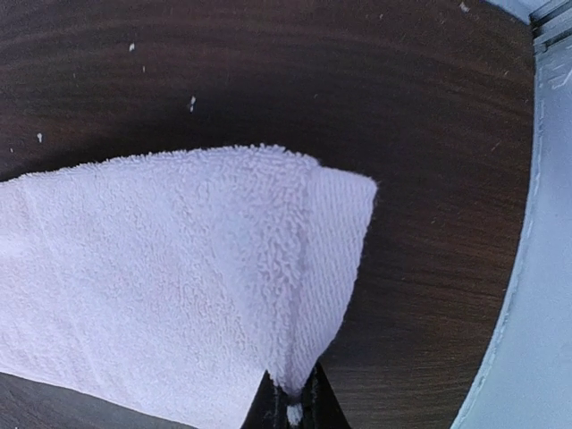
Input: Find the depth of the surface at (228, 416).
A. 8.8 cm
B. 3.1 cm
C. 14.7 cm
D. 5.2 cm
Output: C
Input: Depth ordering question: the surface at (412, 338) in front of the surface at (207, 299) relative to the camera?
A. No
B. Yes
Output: A
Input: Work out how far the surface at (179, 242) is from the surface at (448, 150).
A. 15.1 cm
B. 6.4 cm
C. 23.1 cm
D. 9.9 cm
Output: A
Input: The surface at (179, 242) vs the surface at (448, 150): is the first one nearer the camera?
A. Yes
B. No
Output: A
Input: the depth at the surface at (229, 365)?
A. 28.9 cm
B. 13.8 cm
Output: B
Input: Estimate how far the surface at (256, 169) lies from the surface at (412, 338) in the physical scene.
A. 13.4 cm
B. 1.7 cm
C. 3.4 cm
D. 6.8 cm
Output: A
